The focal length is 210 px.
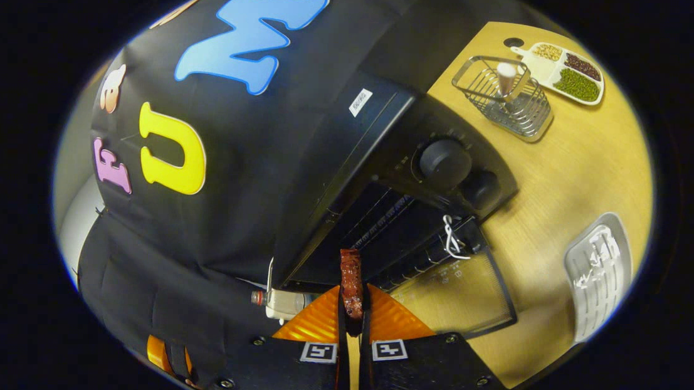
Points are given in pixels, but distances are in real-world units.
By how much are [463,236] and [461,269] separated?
0.237 feet

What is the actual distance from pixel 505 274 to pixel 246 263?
35.54 inches

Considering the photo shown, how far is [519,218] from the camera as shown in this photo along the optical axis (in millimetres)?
169

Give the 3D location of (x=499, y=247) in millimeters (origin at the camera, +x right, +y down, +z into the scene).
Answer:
(184, 69, 182)

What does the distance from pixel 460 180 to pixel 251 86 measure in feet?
1.553

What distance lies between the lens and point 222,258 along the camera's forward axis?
73.2 centimetres

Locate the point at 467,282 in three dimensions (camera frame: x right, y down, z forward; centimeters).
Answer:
(15.7, 12.7, 20.2)

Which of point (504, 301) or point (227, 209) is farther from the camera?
point (227, 209)

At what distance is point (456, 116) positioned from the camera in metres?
0.118

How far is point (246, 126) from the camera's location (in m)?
0.426

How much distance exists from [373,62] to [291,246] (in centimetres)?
42.9

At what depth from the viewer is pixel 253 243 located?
0.681m

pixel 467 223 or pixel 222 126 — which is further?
pixel 222 126

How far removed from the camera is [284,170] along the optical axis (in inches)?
20.07

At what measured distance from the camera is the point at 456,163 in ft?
0.409

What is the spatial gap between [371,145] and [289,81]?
379mm

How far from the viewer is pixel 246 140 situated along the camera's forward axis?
0.449 meters

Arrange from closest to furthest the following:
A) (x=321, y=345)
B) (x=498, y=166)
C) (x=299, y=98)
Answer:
(x=321, y=345) < (x=498, y=166) < (x=299, y=98)

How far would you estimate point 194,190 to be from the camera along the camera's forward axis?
19.92 inches

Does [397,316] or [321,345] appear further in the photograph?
[397,316]

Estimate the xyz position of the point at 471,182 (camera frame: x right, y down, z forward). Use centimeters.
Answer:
(10.8, -1.3, 15.1)

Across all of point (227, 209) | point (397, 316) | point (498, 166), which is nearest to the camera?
point (397, 316)

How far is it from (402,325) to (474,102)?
299mm
